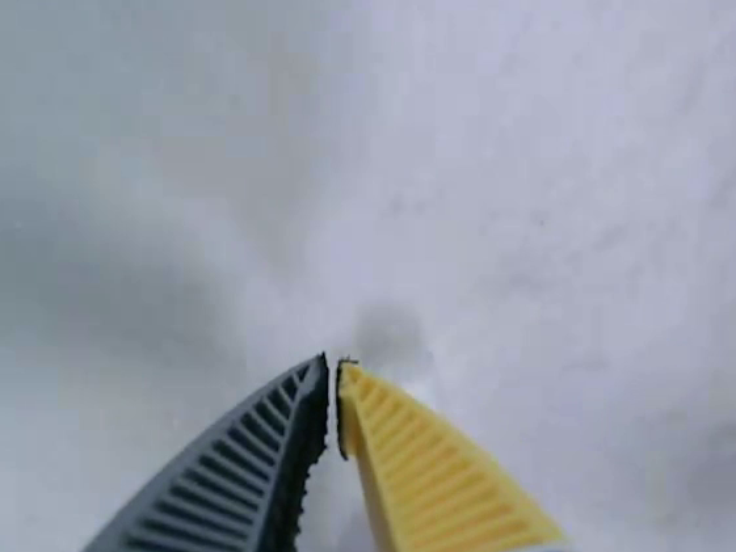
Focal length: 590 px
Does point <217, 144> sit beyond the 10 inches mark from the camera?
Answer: nope
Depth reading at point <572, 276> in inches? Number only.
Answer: 6.1
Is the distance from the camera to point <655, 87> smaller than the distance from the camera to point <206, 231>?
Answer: yep
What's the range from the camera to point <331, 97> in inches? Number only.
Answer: 5.4
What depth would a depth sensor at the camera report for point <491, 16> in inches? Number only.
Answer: 5.1
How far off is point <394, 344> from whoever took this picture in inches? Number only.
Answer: 6.5
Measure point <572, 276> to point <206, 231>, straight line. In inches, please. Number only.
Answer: 3.8
